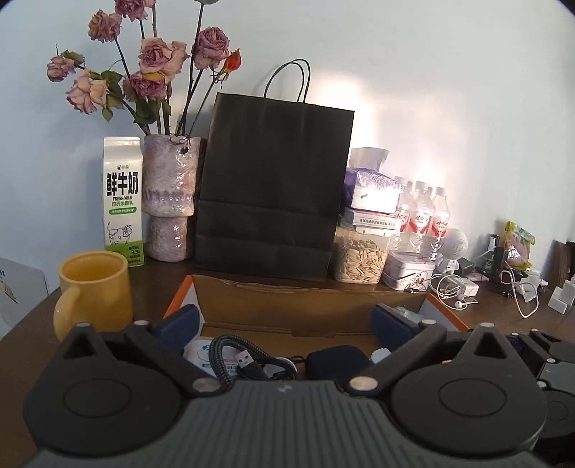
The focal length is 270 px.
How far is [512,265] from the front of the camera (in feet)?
2.101

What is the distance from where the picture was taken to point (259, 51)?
1.565 ft

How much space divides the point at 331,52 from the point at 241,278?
0.524 meters

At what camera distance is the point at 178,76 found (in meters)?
0.461

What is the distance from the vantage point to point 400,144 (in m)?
0.565

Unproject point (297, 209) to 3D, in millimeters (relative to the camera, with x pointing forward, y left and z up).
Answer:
(478, -20, 55)

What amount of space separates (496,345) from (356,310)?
0.278m

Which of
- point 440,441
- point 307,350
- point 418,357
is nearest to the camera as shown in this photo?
point 440,441

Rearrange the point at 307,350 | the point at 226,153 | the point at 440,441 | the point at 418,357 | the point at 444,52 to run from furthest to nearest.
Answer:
the point at 444,52
the point at 226,153
the point at 307,350
the point at 418,357
the point at 440,441

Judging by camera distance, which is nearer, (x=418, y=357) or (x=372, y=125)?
(x=418, y=357)

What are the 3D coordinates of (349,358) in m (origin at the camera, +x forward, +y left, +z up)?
(0.260, -0.068, -0.125)

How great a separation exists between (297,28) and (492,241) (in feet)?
2.585

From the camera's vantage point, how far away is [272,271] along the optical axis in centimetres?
50.5

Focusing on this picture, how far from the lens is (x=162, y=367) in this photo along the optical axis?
0.208 feet

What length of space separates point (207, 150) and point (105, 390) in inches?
17.64

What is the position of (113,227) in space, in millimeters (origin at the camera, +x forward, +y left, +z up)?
(394, 295, 22)

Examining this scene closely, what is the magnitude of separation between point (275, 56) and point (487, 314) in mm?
715

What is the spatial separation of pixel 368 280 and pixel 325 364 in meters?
0.305

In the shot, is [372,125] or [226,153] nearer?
[226,153]

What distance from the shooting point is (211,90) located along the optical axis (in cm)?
48.5

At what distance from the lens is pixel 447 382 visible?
52 millimetres

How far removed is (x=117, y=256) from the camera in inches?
11.86
